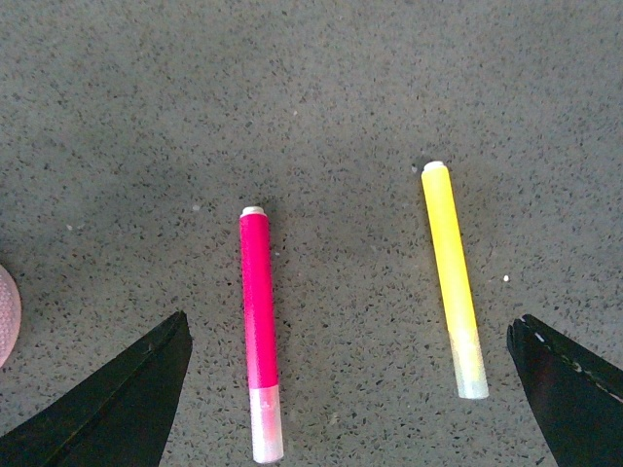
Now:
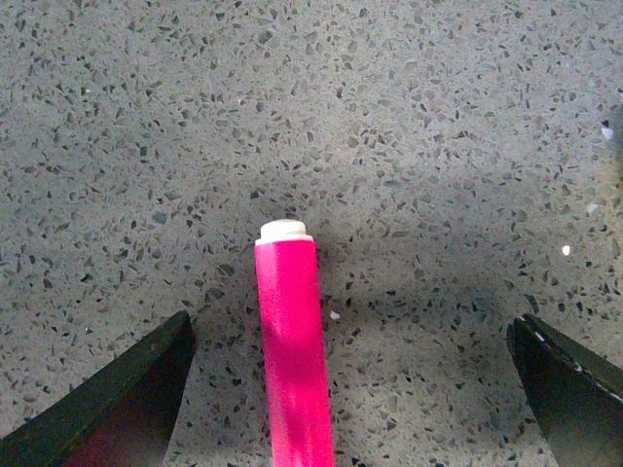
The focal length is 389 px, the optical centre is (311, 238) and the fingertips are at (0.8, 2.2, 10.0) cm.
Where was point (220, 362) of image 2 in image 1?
[222, 274]
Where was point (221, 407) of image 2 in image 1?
[221, 295]
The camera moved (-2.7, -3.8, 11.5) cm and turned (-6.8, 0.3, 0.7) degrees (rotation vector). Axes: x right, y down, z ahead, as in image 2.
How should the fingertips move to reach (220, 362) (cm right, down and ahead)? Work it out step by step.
Same point in image 1: (222, 274)
Lens distortion: small
Without the rotation = (222, 274) rotated by (6.8, -0.3, -0.7) degrees = (220, 229)
Disparity in y = 229 − 362 = -133 px
Pixels from centre = 229 − 238 = -9 px
Depth = (focal length × move down − pixels from centre × move ahead) ÷ disparity = (389 × (-3.8) − (-9) × 11.5) ÷ (-133) = (-1478.2 − (-103.5)) ÷ (-133) = -1374.7 ÷ (-133) = 10.3 cm
Right of the camera = (x − centre x) × depth ÷ focal length = (220 − 311) × 10.3 ÷ 389 = -2.4 cm
Down from the camera = (y − centre y) × depth ÷ focal length = (362 − 238) × 10.3 ÷ 389 = 3.3 cm
From the fingertips = (right, down, depth) − fingertips = (-2.4, 3.3, 10.3) − (0.8, 2.2, 10.0) = (-3.2, 1.1, 0.3) cm
Between the fingers? maybe
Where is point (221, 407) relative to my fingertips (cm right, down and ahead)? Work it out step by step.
Same point in image 1: (221, 295)
Lens distortion: small
Without the rotation = (221, 295) rotated by (6.8, -0.3, -0.7) degrees = (220, 250)
Disparity in y = 250 − 407 = -157 px
Pixels from centre = 250 − 238 = 12 px
Depth = (focal length × move down − pixels from centre × move ahead) ÷ disparity = (389 × (-3.8) − 12 × 11.5) ÷ (-157) = (-1478.2 − 138) ÷ (-157) = -1616.2 ÷ (-157) = 10.3 cm
Right of the camera = (x − centre x) × depth ÷ focal length = (221 − 311) × 10.3 ÷ 389 = -2.4 cm
Down from the camera = (y − centre y) × depth ÷ focal length = (407 − 238) × 10.3 ÷ 389 = 4.5 cm
From the fingertips = (right, down, depth) − fingertips = (-2.4, 4.5, 10.3) − (0.8, 2.2, 10.0) = (-3.2, 2.3, 0.3) cm
Between the fingers? no
